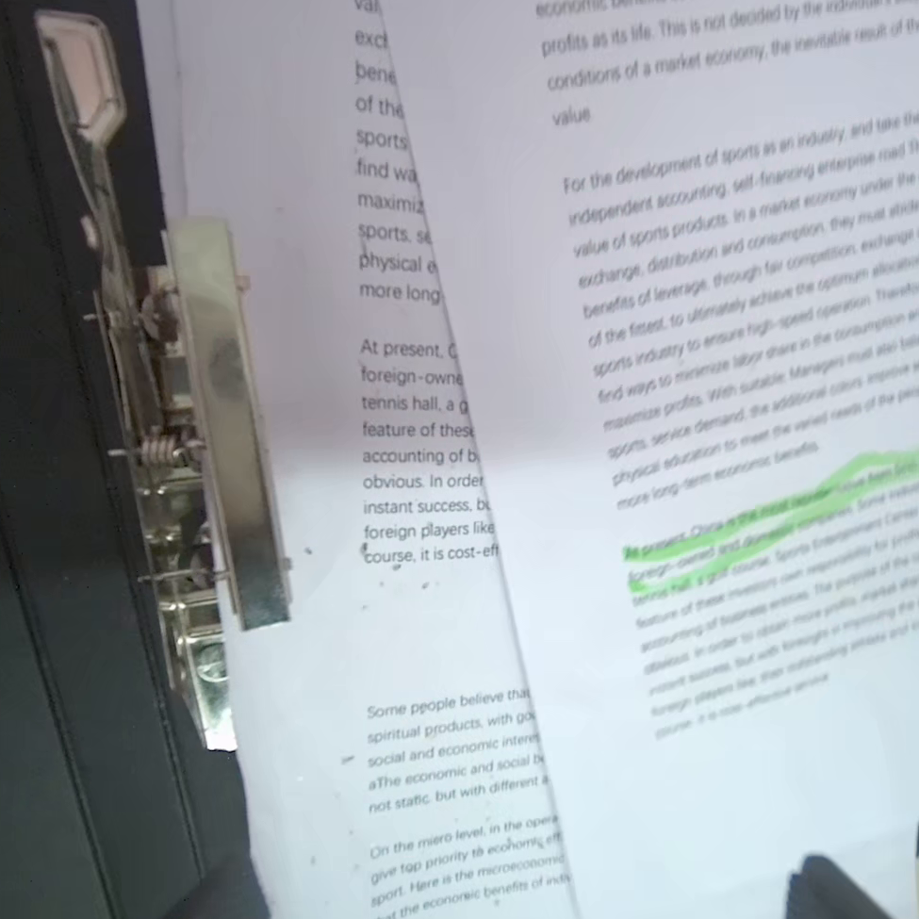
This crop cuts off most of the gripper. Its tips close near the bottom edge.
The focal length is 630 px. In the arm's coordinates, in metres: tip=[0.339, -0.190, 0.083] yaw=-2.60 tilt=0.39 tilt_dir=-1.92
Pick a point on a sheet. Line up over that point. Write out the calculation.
Sheet: at (798, 199)
Where the gripper would land: (429, 680)
Offset right in the image ≈ 0.098 m
Offset up in the image ≈ 0.112 m
Image right, in the arm's axes = (cos(yaw), sin(yaw)) = (cos(-2.60), sin(-2.60)) = (-0.857, -0.516)
Image up, in the arm's axes = (-sin(yaw), cos(yaw)) = (0.516, -0.857)
Move = offset right × image right + offset up × image up = 0.098 × (-0.857, -0.516) + 0.112 × (0.516, -0.857) = (-0.026, -0.147) m
New position = tip + move = (0.339, -0.190) + (-0.026, -0.147) = (0.313, -0.337) m
Length of the move = √((-0.026)² + (-0.147)²) = 0.149 m
Lined up to begin with (within 0.02 m)? 0.149 ≥ 0.02, so no
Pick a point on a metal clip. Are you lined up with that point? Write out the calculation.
Metal clip: at (220, 505)
Where the gripper would land: (429, 680)
Offset right in the image ≈ -0.041 m
Offset up in the image ≈ 0.048 m
Image right, in the arm's axes = (cos(yaw), sin(yaw)) = (cos(-2.60), sin(-2.60)) = (-0.857, -0.516)
Image up, in the arm's axes = (-sin(yaw), cos(yaw)) = (0.516, -0.857)
Move = offset right × image right + offset up × image up = -0.041 × (-0.857, -0.516) + 0.048 × (0.516, -0.857) = (0.060, -0.020) m
New position = tip + move = (0.339, -0.190) + (0.060, -0.020) = (0.399, -0.210) m
Length of the move = √(0.060² + (-0.020)²) = 0.063 m
Lined up (within 0.02 m)? 0.063 ≥ 0.02, so no
